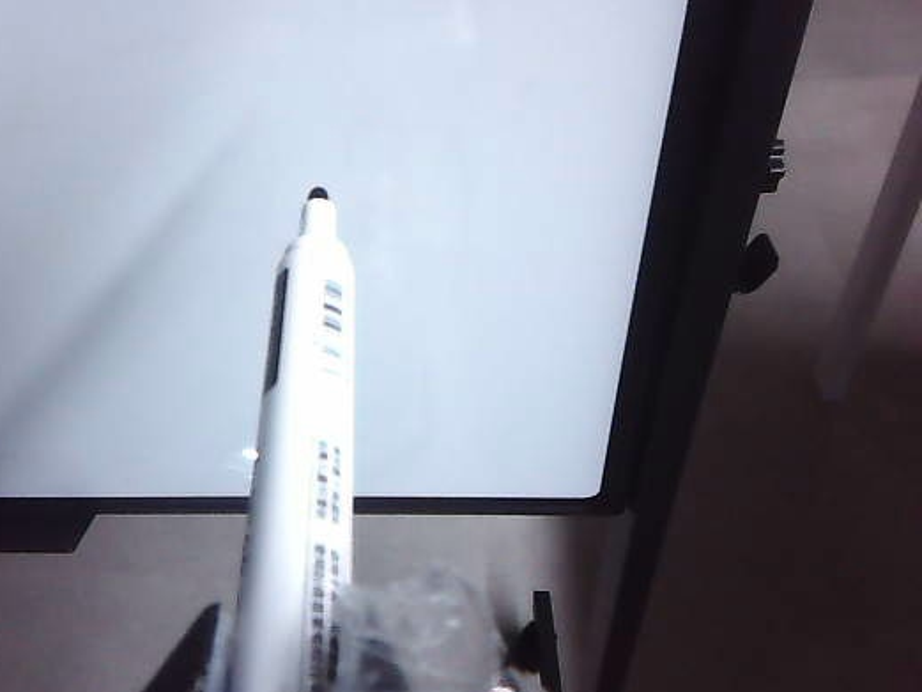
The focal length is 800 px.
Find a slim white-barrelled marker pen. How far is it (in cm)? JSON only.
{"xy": [308, 450], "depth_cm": 11.4}
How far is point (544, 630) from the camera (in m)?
1.079
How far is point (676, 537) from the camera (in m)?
1.242
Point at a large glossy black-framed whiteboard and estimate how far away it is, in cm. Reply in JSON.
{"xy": [144, 147], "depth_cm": 33.9}
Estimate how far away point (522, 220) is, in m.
0.352
